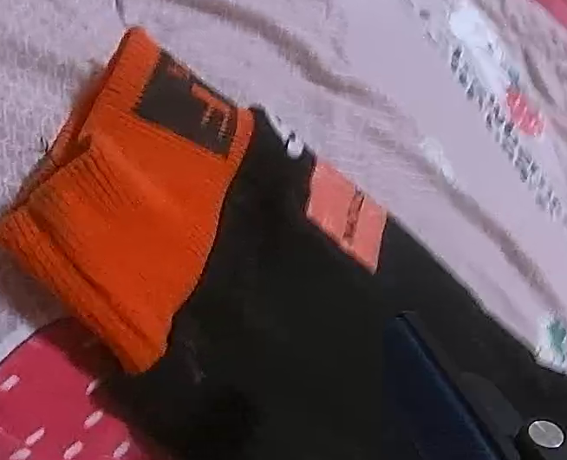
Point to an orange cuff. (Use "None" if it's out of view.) (132, 193)
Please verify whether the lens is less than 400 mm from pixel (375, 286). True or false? true
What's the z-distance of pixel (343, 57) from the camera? 250 mm
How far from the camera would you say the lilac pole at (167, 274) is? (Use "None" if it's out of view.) None
